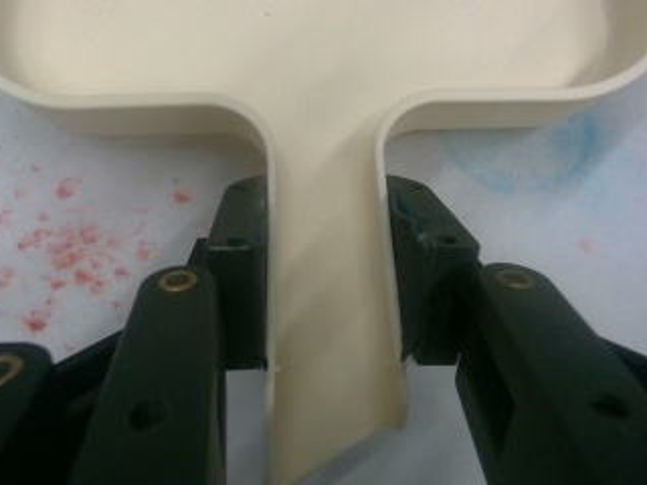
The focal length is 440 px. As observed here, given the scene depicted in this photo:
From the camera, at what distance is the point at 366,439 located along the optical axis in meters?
0.107

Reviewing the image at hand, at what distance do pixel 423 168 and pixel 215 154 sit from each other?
0.059m

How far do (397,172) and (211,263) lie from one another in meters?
0.067

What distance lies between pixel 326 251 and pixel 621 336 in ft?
0.280

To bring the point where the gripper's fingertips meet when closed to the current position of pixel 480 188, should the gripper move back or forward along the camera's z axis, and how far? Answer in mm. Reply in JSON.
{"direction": "forward", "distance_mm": 18}

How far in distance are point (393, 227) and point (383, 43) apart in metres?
0.054

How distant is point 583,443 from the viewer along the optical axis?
4.4 centimetres

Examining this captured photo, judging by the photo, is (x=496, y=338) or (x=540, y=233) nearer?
(x=496, y=338)

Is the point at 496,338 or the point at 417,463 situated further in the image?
the point at 417,463

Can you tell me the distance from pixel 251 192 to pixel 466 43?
7.1cm

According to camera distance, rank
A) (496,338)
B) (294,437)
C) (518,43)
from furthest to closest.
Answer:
(518,43)
(294,437)
(496,338)

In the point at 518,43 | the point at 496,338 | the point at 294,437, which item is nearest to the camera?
the point at 496,338

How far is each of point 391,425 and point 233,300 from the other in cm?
4.9

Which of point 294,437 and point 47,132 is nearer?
point 294,437

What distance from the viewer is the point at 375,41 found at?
0.377 feet

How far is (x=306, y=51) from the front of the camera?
0.113 metres

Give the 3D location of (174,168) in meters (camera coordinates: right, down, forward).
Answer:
(-0.042, -0.021, 0.121)

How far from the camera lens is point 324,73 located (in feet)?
0.367

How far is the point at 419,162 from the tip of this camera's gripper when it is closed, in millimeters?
37

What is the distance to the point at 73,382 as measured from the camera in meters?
0.058

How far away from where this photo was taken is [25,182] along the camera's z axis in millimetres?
118

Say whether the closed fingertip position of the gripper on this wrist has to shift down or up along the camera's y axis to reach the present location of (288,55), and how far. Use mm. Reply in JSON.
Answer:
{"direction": "up", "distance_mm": 43}

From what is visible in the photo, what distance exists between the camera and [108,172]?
12.0 cm

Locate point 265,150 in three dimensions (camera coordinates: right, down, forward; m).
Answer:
(-0.013, -0.021, 0.098)

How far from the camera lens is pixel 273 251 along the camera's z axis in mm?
96

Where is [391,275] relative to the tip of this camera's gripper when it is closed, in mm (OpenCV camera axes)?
(15, 12, -15)

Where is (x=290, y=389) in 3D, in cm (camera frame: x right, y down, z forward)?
(-0.7, 3.2, 9.6)
